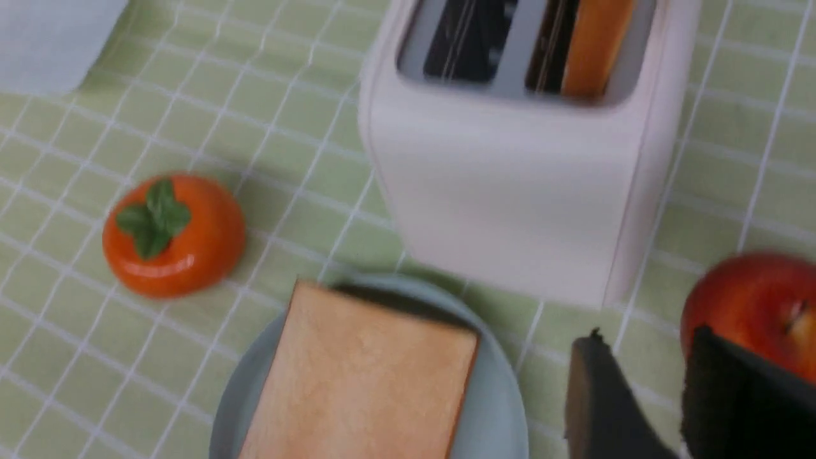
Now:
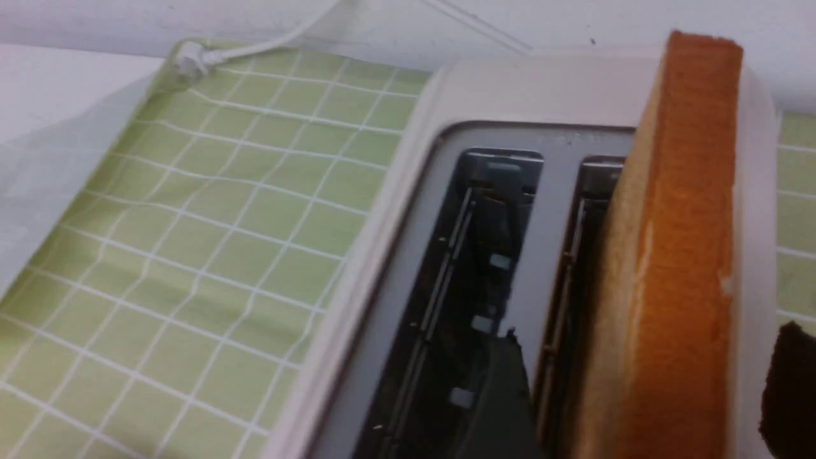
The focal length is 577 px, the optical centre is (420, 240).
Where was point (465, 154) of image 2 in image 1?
out of view
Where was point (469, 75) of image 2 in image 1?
out of view
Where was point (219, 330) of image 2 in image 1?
[288, 75]
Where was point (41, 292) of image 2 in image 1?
[130, 51]
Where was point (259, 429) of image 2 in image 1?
[327, 142]
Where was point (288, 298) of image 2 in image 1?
[344, 49]
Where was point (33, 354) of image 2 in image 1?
[132, 98]
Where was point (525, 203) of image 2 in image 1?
out of view
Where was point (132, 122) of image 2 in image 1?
out of view
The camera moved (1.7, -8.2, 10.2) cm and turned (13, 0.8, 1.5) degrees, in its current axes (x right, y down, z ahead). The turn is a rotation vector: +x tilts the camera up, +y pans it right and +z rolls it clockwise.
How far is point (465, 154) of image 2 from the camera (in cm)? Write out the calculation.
Same point in image 1: out of view, so can't triangulate
Depth ≈ 21.1 cm
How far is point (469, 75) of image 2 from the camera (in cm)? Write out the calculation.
Same point in image 1: out of view, so can't triangulate
Depth ≈ 22.5 cm
